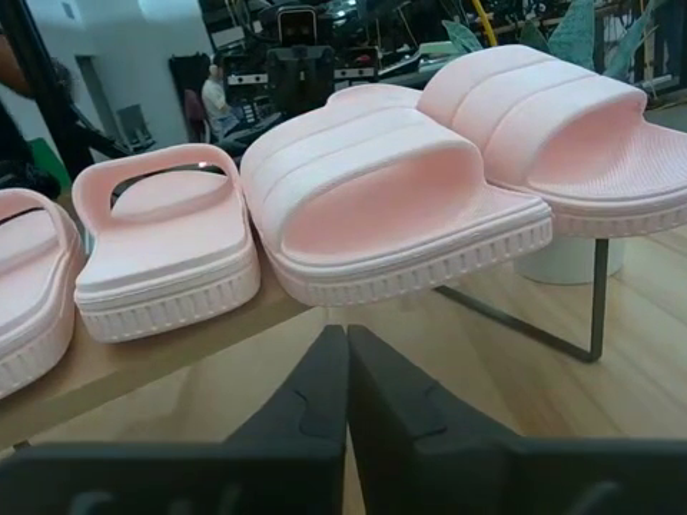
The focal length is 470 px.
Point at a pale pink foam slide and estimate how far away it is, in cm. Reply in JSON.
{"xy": [171, 272], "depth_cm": 17.1}
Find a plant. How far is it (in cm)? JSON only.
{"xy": [568, 45], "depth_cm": 39.5}
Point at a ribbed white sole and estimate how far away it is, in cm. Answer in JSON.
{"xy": [428, 273], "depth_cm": 16.1}
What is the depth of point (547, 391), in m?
0.31
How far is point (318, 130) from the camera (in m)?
0.22
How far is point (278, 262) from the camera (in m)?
0.18
